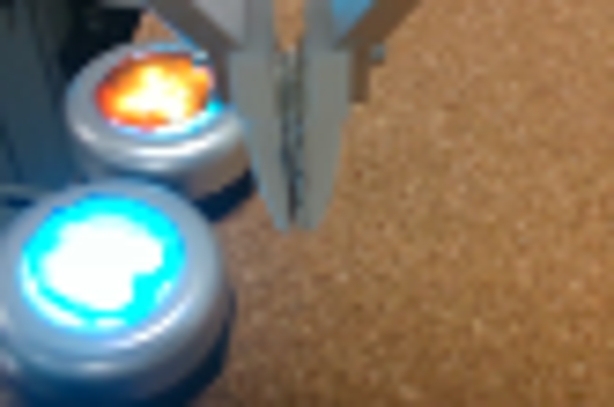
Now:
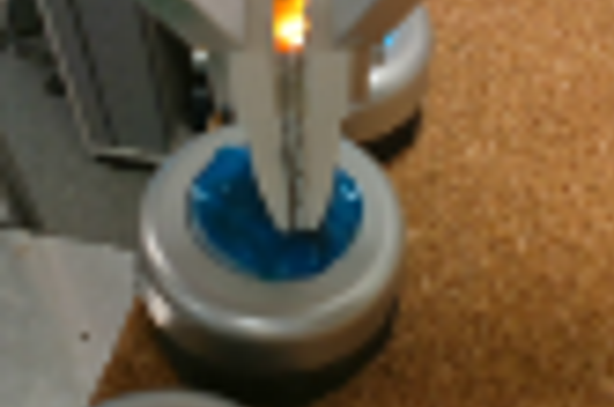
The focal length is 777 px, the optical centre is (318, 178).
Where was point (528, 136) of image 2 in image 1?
[351, 186]
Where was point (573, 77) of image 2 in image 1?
[393, 133]
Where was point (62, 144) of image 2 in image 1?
out of view
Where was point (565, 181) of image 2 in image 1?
[380, 222]
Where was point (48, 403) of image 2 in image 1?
out of view
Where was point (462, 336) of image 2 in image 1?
[286, 359]
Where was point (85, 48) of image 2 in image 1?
out of view
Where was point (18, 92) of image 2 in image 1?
out of view
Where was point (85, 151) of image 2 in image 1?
out of view
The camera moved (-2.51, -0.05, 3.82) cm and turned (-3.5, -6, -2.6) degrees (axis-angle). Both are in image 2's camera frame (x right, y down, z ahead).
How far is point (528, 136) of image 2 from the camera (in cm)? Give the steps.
Match in image 1: (351, 186)
Lens distortion: small
Without the rotation = (351, 186) rotated by (3.5, 6, 2.6) degrees = (434, 142)
Shift in x = 434 - 528 = -94 px
Pixels from centre = 434 - 318 = 116 px
Depth = (focal length * move right - pixels from centre * move ahead) / shift = (777 * (-2.51) - 116 * 3.82) / (-94) = (-1950.27 - 443.12) / (-94) = -2393.39 / (-94) = 25.5 cm
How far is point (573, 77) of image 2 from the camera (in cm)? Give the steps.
Match in image 1: (393, 133)
Lens distortion: small
Without the rotation = (393, 133) rotated by (3.5, 6, 2.6) degrees = (480, 89)
Shift in x = 480 - 573 = -93 px
Pixels from centre = 480 - 318 = 162 px
Depth = (focal length * move right - pixels from centre * move ahead) / shift = (777 * (-2.51) - 162 * 3.82) / (-93) = (-1950.27 - 618.84) / (-93) = -2569.11 / (-93) = 27.6 cm
